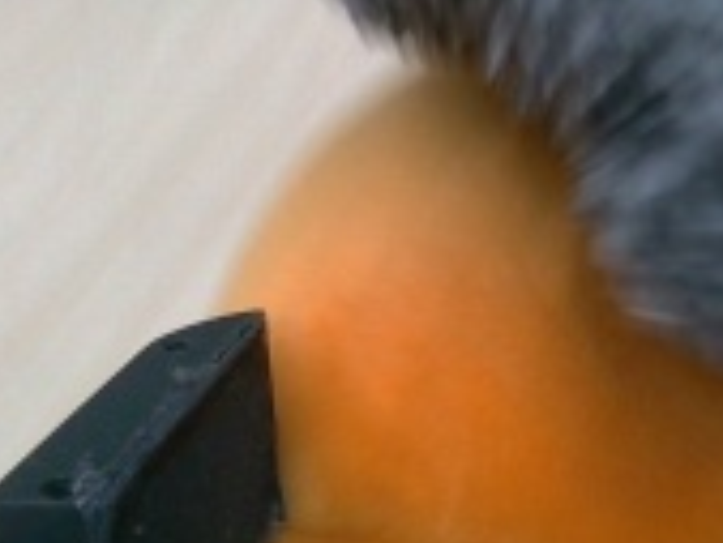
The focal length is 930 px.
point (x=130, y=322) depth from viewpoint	0.255 m
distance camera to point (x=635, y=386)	0.086 m
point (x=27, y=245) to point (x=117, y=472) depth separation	0.221 m
